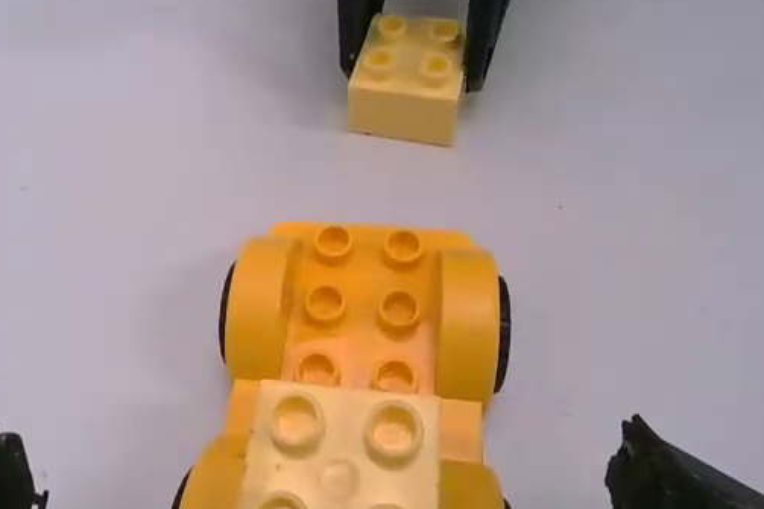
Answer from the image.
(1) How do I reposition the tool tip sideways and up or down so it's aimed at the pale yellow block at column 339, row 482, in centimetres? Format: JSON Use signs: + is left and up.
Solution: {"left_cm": -0.4, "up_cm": -0.2}
